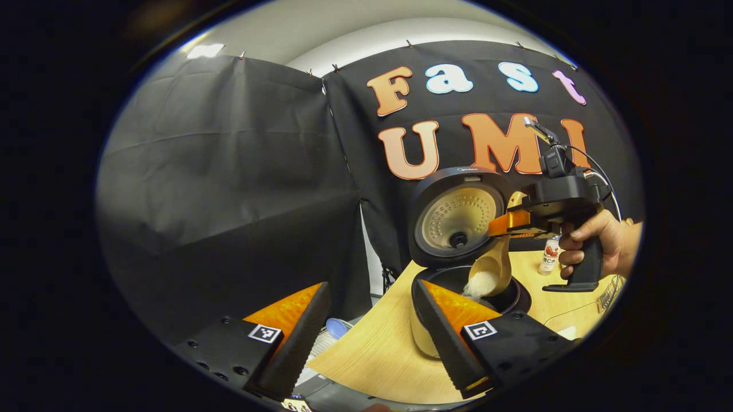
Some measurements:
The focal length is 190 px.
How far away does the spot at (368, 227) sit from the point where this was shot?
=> about 115.3 cm
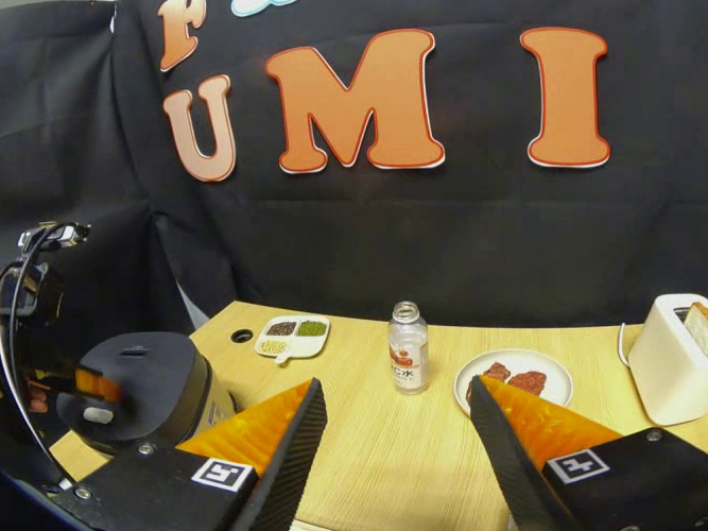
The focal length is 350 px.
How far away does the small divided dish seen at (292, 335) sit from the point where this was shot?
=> about 73.6 cm
